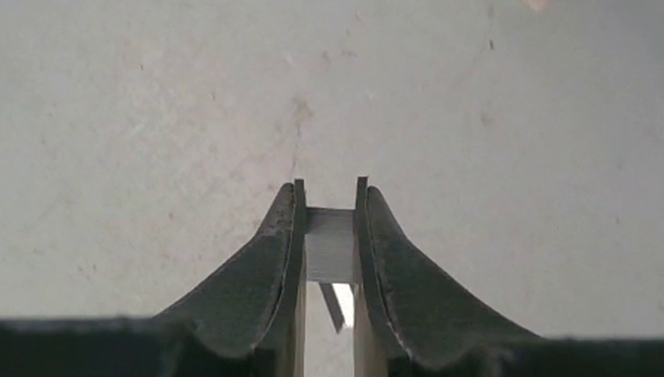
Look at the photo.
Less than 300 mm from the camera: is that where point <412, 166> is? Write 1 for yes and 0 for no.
1

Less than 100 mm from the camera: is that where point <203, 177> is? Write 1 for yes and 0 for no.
0

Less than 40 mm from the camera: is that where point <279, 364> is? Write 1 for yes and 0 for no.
0

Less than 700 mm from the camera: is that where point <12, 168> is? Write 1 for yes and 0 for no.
1

